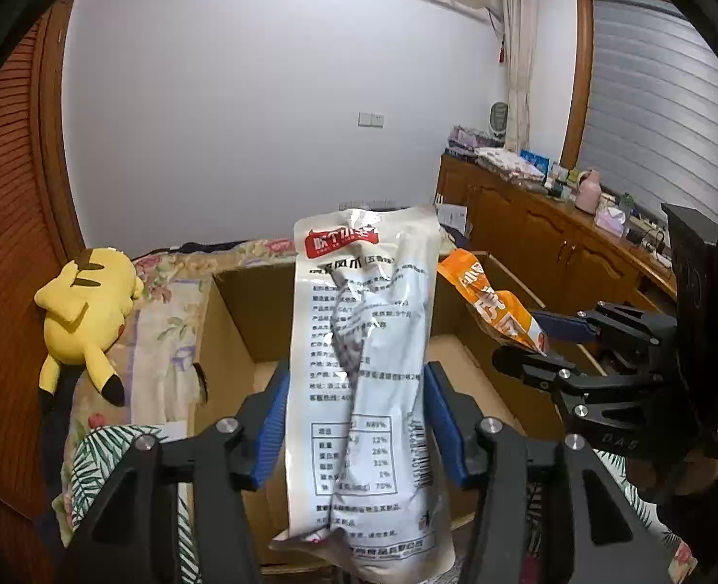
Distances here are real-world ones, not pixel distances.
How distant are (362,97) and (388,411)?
1.910 m

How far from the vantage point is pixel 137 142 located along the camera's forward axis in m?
1.163

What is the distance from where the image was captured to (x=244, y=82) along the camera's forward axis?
123.8cm

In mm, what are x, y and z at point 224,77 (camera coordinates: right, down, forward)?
(-739, -1175, 1170)

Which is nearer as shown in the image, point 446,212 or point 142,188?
point 142,188

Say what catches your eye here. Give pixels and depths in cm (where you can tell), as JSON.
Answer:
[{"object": "open cardboard box", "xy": [234, 328], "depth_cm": 28.1}, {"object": "wooden cabinet", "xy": [533, 242], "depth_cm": 140.0}, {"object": "white snack pack", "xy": [365, 285], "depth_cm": 12.6}, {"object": "yellow plush toy", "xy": [86, 309]}]

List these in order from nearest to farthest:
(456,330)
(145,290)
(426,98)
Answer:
(456,330)
(145,290)
(426,98)

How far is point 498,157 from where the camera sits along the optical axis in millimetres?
1518

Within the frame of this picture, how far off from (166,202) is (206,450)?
6.255 feet

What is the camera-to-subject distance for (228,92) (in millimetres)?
1239

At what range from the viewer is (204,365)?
0.177m

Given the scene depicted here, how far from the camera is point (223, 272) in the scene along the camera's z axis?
0.249 m

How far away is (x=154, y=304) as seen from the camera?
0.742m

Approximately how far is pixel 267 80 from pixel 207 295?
1.639 m

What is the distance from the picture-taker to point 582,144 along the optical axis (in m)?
1.289

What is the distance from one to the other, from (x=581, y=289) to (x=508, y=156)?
36.83 inches

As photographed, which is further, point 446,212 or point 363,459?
point 446,212

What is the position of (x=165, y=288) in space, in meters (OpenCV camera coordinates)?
(-0.628, -0.011, 0.811)
